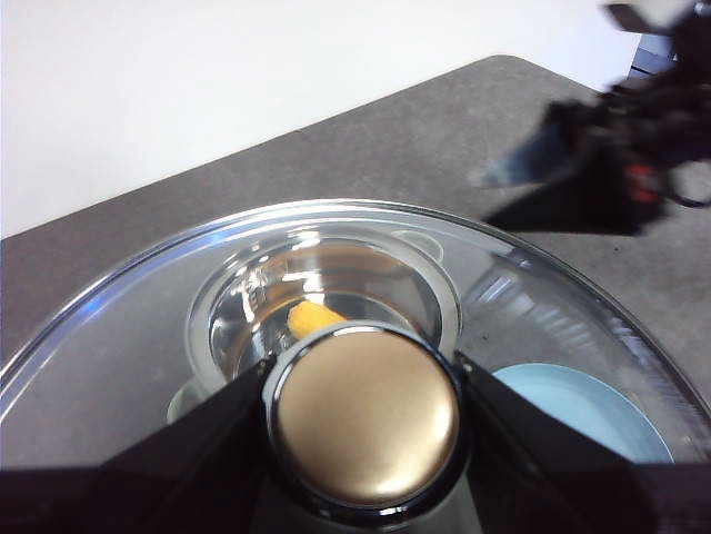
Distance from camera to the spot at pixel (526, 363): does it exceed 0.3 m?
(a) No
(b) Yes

b

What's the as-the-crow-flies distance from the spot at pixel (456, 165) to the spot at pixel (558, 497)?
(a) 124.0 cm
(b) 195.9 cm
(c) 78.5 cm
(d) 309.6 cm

c

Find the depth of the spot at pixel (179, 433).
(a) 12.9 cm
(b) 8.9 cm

b

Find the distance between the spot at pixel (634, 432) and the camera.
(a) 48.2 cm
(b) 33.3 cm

a

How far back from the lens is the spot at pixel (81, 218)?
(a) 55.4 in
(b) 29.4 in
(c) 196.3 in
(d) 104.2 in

b

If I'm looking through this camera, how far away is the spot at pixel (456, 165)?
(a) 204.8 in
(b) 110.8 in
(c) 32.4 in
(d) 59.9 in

c

